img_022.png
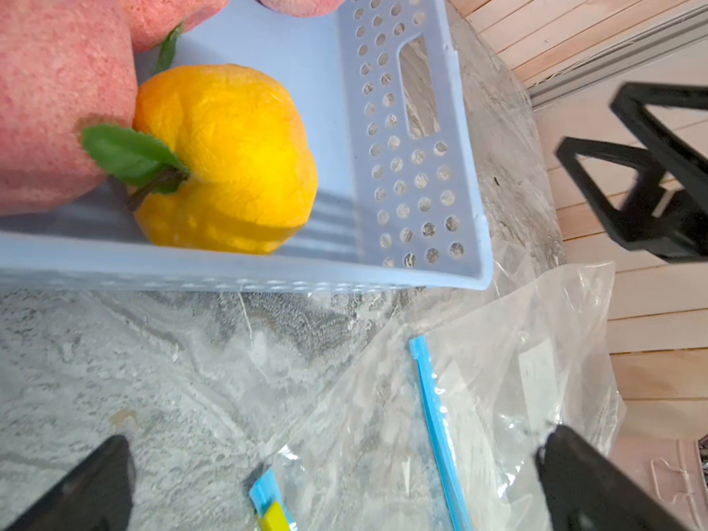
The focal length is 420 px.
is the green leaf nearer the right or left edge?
left
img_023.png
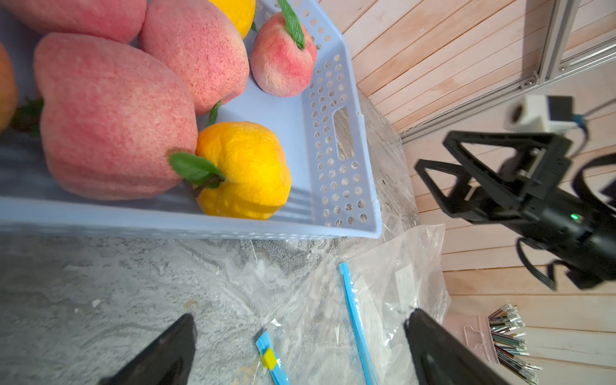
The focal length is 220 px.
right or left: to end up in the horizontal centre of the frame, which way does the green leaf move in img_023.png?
right
